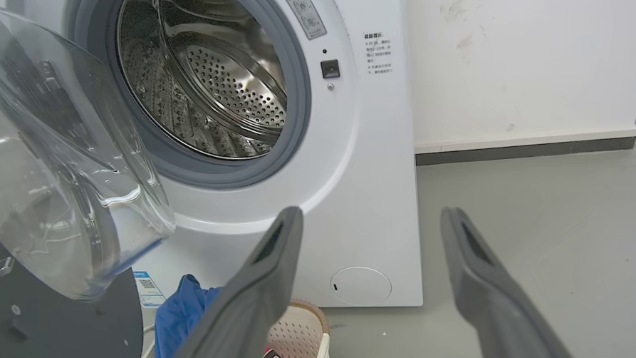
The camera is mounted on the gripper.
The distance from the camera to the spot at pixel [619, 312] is 56.5 cm.
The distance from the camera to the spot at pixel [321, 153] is 52.9 cm.
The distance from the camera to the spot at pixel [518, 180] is 97.1 cm.
